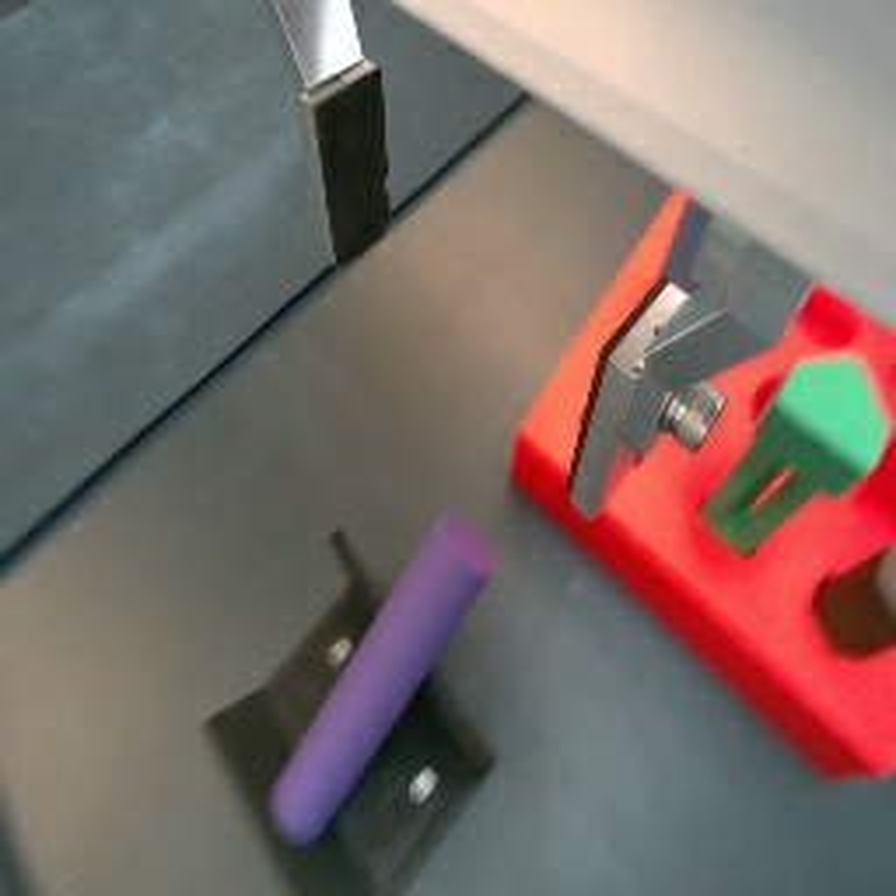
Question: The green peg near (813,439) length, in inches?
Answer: about 4.0 in

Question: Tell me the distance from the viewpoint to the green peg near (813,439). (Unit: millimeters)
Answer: about 224 mm

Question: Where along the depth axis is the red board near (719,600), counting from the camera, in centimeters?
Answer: about 29.8 cm

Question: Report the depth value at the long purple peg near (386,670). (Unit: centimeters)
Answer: about 25.5 cm

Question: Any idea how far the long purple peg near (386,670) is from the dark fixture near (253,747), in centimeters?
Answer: about 10.3 cm

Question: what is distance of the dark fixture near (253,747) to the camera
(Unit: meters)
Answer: about 0.302 m

